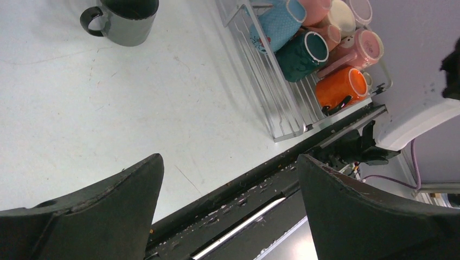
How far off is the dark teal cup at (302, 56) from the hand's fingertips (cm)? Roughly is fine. Close to 39 centimetres.
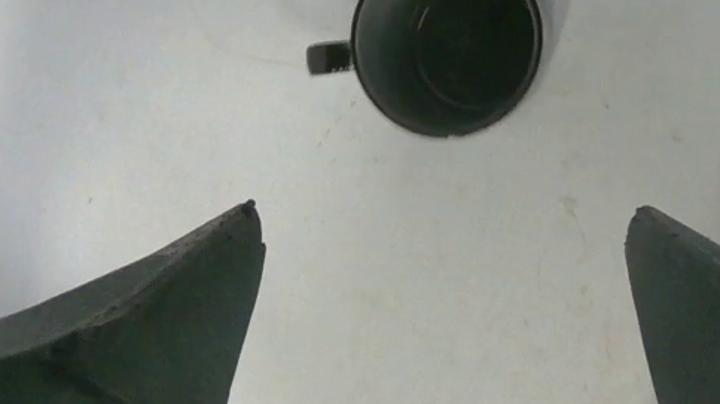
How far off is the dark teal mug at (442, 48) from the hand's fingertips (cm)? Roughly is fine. Close to 24 centimetres.
